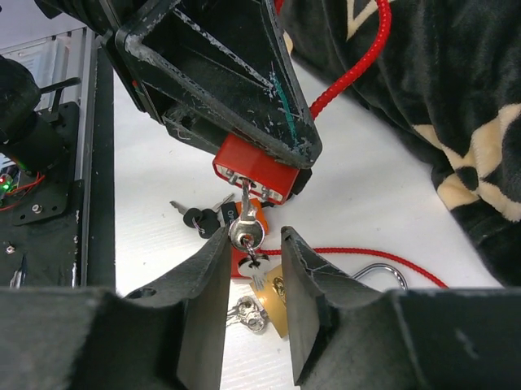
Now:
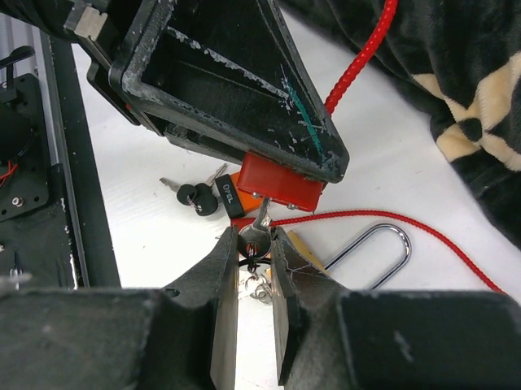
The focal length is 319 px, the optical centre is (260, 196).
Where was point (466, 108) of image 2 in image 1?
[462, 156]
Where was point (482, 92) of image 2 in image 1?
[476, 141]
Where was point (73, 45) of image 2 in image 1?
[115, 82]
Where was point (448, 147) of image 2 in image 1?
[448, 196]
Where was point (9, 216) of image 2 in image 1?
[26, 221]
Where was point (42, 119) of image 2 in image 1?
[75, 140]
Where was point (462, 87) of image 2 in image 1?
[458, 136]
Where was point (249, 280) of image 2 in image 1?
[241, 306]
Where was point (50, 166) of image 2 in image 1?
[73, 181]
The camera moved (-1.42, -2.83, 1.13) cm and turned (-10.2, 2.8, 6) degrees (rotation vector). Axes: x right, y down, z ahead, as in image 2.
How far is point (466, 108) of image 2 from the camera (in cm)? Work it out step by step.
Match in image 1: (462, 156)
Lens distortion: small
Corrected for the turn = (462, 156) rotated by (10.2, -2.8, -6) degrees = (441, 78)
Parallax in y = 78 - 108 = -30 px
Pixels from centre = 78 - 196 = -118 px
Depth = (focal length · move down - pixels from centre · move ahead) / parallax = (319 · (-2.83) - (-118) · 1.13) / (-30) = (-902.77 - (-133.34)) / (-30) = -769.43 / (-30) = 25.6 cm
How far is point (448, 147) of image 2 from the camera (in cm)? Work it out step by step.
Match in image 1: (448, 196)
Lens distortion: small
Corrected for the turn = (448, 196) rotated by (10.2, -2.8, -6) degrees = (427, 121)
Parallax in y = 121 - 147 = -26 px
Pixels from centre = 121 - 196 = -75 px
Depth = (focal length · move down - pixels from centre · move ahead) / parallax = (319 · (-2.83) - (-75) · 1.13) / (-26) = (-902.77 - (-84.75)) / (-26) = -818.02 / (-26) = 31.5 cm
